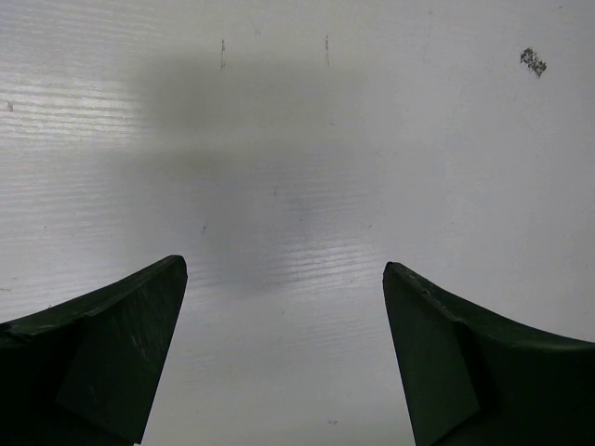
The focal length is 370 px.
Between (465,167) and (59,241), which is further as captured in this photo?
(465,167)

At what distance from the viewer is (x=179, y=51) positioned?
7.73 inches

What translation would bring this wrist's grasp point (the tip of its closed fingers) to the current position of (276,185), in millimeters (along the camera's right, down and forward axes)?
(-8, -43, 88)

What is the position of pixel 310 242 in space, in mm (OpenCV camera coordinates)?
(9, 11, 257)

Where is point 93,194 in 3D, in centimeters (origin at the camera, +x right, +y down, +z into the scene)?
(-11.4, -1.8, 20.2)

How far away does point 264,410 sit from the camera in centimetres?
28.7

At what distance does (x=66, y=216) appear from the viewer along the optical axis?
201 mm

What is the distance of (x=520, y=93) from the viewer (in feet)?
0.929

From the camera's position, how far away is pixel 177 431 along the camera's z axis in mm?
265

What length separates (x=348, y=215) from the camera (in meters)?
0.262

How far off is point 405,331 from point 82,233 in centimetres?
18.2

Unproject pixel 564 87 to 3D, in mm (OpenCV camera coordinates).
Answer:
(220, -114, 297)

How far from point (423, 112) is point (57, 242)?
0.248 metres

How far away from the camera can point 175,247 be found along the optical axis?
0.226 meters

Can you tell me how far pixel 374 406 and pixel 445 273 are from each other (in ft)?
0.448

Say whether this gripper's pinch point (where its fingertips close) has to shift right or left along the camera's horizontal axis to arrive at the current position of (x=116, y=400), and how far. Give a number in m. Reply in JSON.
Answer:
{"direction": "left", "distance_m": 0.042}

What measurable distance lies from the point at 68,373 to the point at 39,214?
0.156 metres

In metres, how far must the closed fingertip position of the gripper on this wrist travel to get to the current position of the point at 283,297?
0.119

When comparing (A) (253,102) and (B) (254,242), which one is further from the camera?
(B) (254,242)

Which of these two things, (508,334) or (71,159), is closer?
(508,334)

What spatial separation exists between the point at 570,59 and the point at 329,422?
36.1 centimetres

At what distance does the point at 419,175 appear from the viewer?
27.3 centimetres

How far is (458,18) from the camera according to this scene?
0.810ft

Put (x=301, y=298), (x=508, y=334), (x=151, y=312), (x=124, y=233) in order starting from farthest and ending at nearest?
(x=301, y=298)
(x=124, y=233)
(x=151, y=312)
(x=508, y=334)

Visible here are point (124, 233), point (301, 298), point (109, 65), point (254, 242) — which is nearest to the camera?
point (109, 65)

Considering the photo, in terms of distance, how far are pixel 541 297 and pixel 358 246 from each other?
23.0 centimetres

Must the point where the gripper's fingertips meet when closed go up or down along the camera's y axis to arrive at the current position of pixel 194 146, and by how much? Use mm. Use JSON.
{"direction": "up", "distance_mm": 64}
